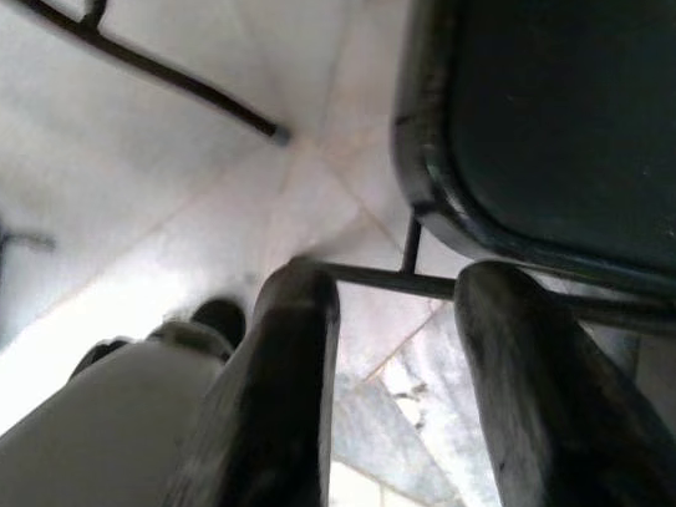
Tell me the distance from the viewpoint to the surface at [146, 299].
59.5cm.
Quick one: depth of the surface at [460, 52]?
24.2cm.
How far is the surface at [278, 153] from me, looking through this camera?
60.7cm.
